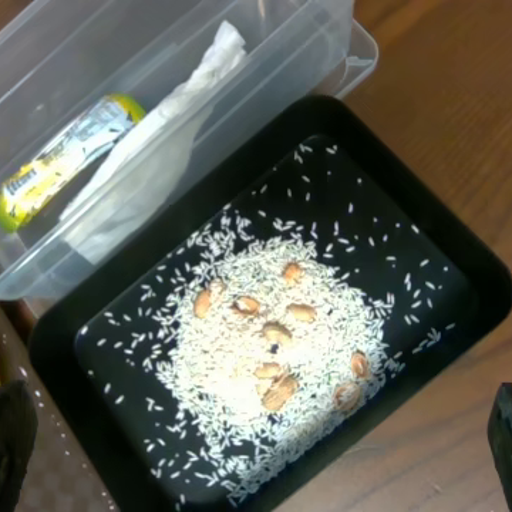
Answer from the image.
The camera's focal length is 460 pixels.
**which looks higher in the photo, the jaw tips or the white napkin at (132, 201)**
The white napkin at (132, 201) is higher in the photo.

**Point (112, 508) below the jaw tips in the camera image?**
Yes.

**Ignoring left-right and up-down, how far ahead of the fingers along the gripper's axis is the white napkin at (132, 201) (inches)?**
9in more.

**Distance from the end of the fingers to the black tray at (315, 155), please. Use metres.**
I estimate 0.27m.

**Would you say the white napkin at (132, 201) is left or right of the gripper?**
From what I can see, left.

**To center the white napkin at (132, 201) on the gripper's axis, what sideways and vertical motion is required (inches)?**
Go 3in left and 1in down.

